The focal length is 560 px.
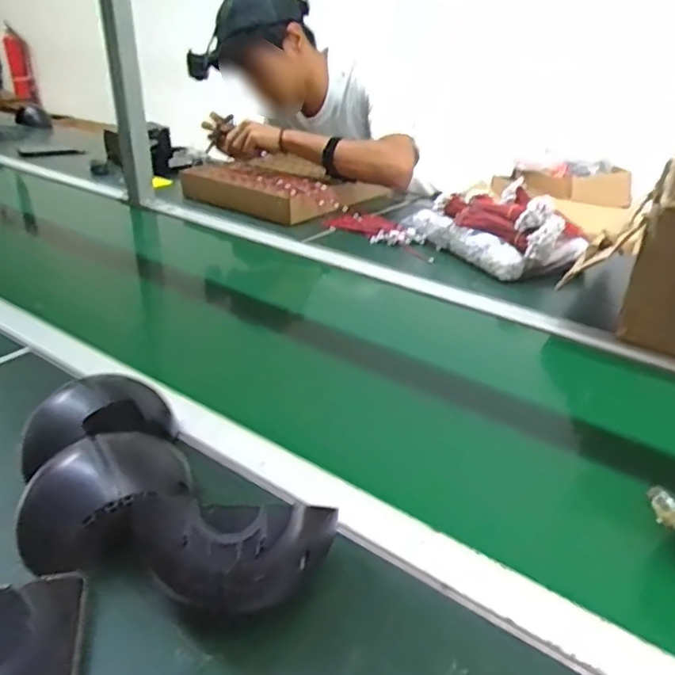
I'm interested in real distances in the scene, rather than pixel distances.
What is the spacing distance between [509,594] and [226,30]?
1242 mm

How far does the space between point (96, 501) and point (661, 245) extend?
2.135 feet

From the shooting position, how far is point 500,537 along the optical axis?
757mm

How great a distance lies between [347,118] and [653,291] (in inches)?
33.83

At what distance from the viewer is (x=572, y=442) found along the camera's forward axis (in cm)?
75.4

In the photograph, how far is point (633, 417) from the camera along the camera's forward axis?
772 millimetres

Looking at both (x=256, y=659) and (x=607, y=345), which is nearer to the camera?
(x=256, y=659)

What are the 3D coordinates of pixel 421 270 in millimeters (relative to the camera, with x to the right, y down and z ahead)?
(139, -111, 934)

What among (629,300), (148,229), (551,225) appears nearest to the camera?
(629,300)

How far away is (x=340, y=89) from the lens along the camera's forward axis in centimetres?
128.7

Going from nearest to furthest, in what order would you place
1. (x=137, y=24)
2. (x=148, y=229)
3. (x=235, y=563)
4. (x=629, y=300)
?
(x=235, y=563) < (x=629, y=300) < (x=137, y=24) < (x=148, y=229)

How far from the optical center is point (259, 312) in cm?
150.6

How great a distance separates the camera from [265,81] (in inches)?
50.19

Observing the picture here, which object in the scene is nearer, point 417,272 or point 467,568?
point 467,568

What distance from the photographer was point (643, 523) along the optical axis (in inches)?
27.92

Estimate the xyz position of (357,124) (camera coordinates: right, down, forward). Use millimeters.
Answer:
(47, -499, 1322)

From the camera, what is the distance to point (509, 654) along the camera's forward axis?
1.181 feet

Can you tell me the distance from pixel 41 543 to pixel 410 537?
10.30 inches

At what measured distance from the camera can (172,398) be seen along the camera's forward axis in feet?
1.780

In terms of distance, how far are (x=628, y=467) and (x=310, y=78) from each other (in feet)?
3.254

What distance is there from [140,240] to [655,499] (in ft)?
3.529

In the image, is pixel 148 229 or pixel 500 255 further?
pixel 148 229

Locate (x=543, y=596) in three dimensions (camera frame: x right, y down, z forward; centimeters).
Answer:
(14.3, 18.0, 39.1)
